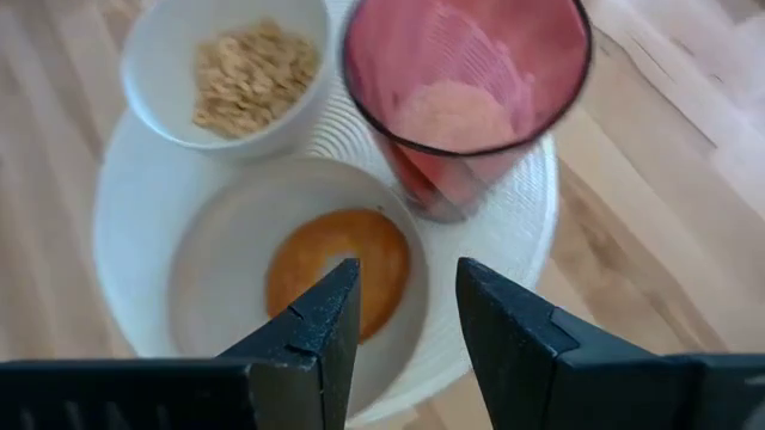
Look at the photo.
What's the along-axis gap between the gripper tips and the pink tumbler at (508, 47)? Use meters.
around 0.100 m
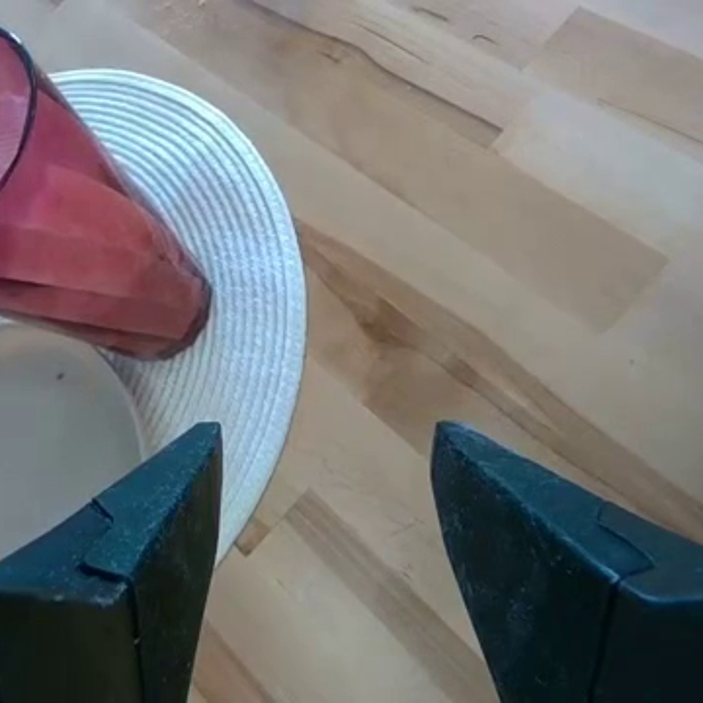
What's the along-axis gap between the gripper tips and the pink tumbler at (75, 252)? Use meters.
around 0.126 m
